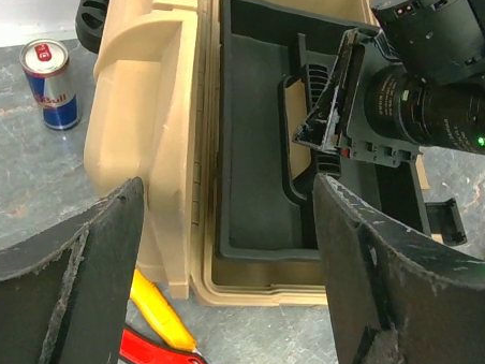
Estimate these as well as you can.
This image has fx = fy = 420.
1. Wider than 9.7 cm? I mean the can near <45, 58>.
nope
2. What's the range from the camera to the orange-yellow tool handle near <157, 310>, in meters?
0.473 m
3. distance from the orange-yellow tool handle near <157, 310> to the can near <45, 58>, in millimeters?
313 mm
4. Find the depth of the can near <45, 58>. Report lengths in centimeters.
47.6 cm
